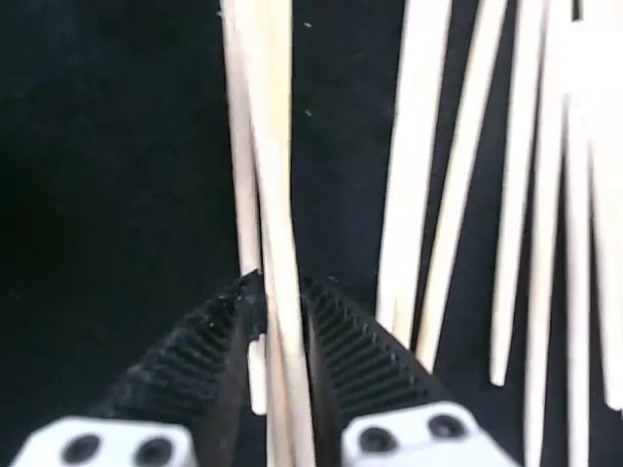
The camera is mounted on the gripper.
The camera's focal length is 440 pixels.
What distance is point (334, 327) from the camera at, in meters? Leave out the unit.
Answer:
0.108
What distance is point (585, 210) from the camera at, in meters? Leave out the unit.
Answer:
0.134
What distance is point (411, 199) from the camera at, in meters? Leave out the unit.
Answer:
0.132
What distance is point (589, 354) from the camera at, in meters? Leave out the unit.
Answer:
0.145
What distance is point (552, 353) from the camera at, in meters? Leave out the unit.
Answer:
0.145
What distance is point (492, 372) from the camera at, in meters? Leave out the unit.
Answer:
0.144
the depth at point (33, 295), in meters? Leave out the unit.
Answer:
0.135
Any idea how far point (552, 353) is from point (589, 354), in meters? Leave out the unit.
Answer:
0.012
